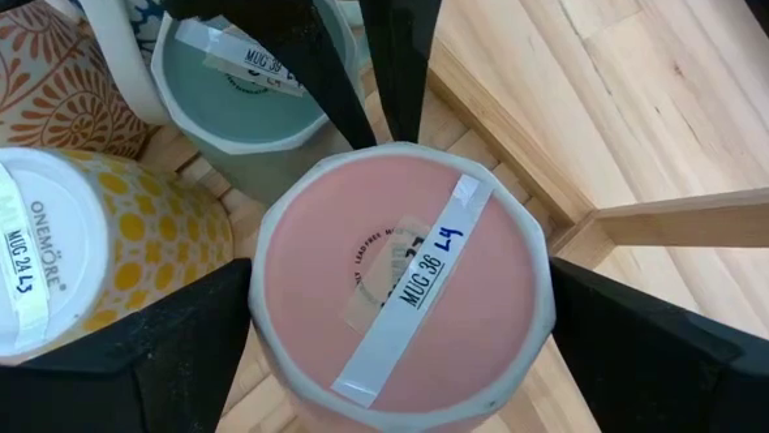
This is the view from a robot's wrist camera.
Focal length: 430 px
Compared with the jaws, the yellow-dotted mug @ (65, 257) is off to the left.
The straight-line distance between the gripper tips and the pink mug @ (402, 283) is 0.009m.
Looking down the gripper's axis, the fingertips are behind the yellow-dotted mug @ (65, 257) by 0.021m.
